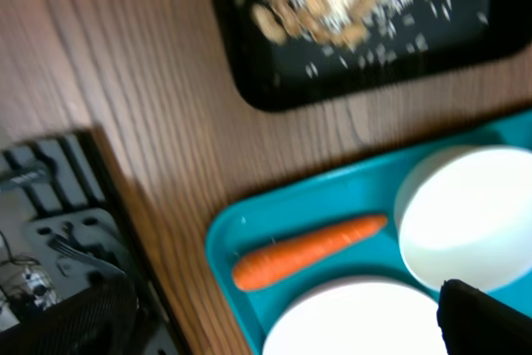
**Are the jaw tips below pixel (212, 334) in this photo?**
no

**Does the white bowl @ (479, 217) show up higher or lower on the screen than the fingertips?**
higher

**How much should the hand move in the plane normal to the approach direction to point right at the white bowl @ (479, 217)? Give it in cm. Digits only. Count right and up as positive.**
[16.6, -7.9]

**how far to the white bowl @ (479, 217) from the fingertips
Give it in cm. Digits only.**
24.4

